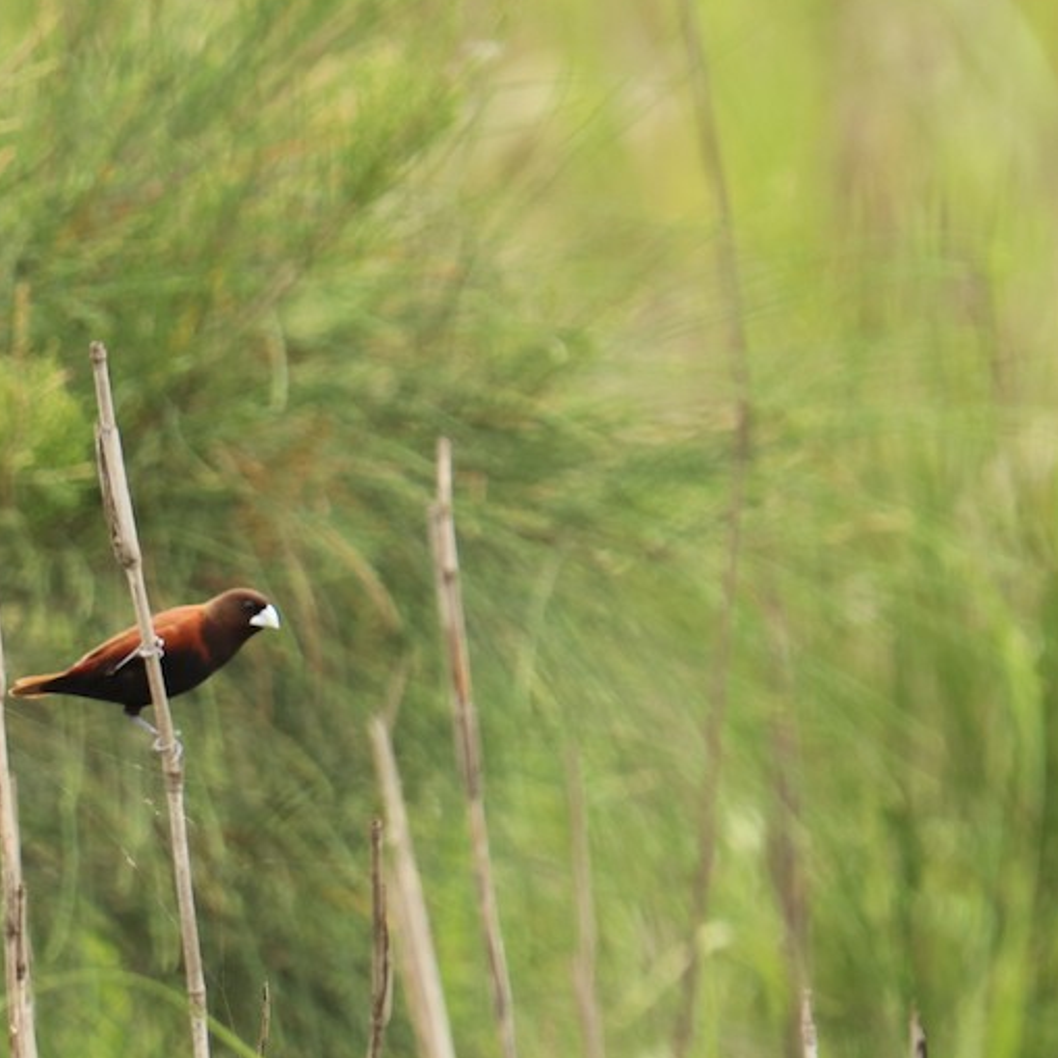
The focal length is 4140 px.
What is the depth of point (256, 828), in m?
2.31
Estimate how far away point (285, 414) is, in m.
2.29
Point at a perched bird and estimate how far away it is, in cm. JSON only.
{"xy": [177, 651], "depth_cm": 155.7}
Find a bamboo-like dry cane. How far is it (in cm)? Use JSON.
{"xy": [171, 801], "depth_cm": 160.6}
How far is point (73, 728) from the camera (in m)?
2.26
